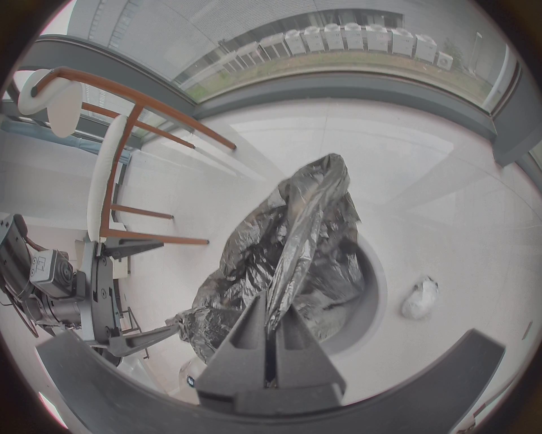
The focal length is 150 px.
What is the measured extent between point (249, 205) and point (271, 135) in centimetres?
26.4

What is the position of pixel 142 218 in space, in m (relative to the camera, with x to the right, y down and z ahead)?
(-1.124, 0.006, 1.042)

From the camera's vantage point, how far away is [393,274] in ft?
0.95

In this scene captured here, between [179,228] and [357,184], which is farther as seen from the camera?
[179,228]

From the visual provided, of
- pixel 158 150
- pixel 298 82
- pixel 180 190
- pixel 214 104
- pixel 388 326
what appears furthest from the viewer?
pixel 158 150

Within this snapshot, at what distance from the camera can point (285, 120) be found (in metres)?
0.46

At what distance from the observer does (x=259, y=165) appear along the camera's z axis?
499mm

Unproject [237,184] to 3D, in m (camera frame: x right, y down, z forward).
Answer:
(-0.126, -0.124, 0.538)

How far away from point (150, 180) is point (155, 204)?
0.33 metres

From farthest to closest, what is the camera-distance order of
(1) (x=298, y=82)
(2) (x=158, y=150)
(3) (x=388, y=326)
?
(2) (x=158, y=150) > (1) (x=298, y=82) > (3) (x=388, y=326)

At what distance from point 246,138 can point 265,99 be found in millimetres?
177

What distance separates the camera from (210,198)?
604 millimetres

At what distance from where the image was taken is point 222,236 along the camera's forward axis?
21.71 inches

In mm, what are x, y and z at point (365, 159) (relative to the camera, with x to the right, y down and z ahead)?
(256, -156, 342)

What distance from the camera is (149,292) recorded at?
0.90 meters

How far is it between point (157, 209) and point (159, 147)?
59.1 cm

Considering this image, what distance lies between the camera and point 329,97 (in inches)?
15.21

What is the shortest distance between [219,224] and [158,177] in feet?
2.73

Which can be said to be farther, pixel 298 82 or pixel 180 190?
pixel 180 190

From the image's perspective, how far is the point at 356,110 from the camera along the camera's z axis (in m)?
0.35

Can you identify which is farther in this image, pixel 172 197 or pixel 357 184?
pixel 172 197

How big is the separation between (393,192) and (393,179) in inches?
1.37

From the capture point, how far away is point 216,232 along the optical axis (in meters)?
0.57
